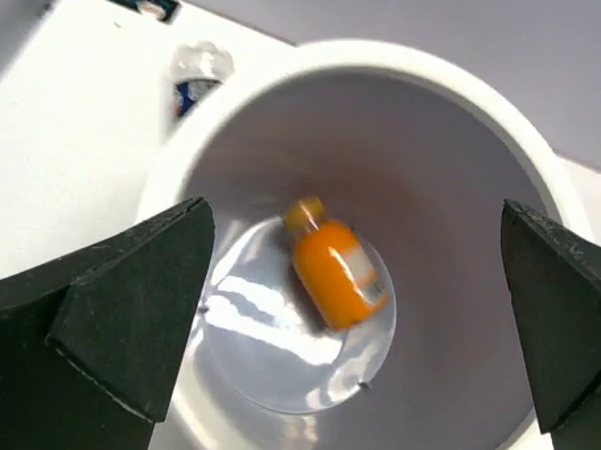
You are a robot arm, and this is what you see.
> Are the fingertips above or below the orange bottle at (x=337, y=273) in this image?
Above
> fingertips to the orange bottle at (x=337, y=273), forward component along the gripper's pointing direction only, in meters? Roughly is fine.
0.12 meters
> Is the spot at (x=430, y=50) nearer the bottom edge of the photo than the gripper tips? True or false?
False
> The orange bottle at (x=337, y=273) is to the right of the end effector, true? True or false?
False
